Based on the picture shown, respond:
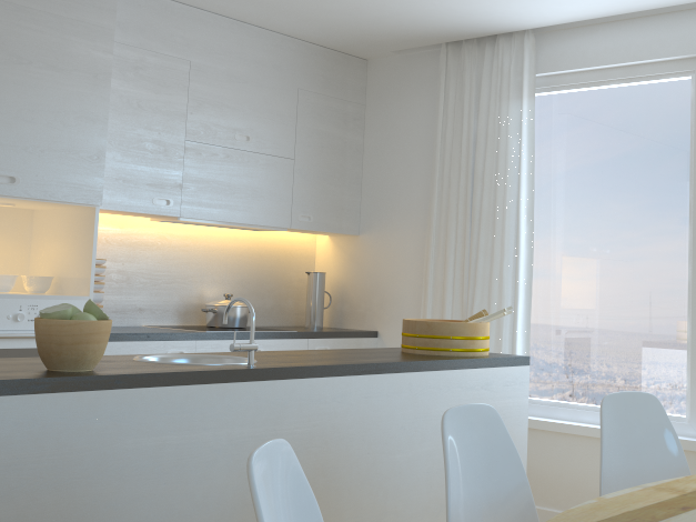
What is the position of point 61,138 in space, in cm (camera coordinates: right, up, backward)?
(-131, 57, -461)

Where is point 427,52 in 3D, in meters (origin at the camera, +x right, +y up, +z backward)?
(0.50, 1.30, -6.03)

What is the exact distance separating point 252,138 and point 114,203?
0.99m

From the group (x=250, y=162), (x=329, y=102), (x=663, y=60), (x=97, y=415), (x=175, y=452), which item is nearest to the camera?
(x=97, y=415)

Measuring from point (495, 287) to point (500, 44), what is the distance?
4.58 feet

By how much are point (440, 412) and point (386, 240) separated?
8.28 feet

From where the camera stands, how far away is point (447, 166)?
19.0 ft

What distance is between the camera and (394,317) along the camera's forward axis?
20.0 ft

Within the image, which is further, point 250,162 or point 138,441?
point 250,162

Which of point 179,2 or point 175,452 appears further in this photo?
point 179,2

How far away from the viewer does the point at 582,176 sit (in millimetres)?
5337

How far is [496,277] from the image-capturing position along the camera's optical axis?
215 inches

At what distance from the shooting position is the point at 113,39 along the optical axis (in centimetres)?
479

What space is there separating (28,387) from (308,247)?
406 cm

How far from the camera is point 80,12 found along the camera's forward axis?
15.3ft

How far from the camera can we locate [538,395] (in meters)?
5.47

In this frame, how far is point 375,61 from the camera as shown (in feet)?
20.8

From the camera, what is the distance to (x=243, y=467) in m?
3.07

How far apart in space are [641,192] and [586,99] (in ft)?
2.09

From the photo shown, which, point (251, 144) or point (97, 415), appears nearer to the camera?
point (97, 415)

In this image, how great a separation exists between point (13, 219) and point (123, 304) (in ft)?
2.60

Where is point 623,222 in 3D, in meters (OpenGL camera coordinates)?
(1.47, 0.20, -5.15)

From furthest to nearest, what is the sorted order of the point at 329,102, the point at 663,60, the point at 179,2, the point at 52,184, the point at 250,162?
the point at 329,102 → the point at 250,162 → the point at 179,2 → the point at 663,60 → the point at 52,184
